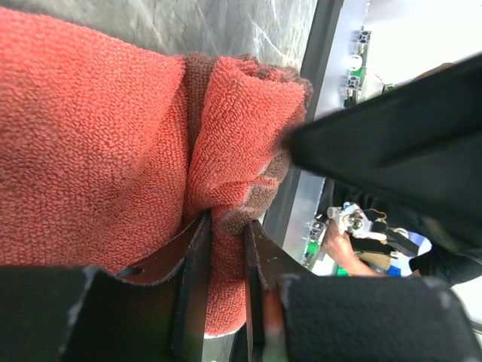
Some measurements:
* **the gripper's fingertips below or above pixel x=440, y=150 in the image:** below
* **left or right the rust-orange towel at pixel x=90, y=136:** left
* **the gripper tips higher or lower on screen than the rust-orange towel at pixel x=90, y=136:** lower
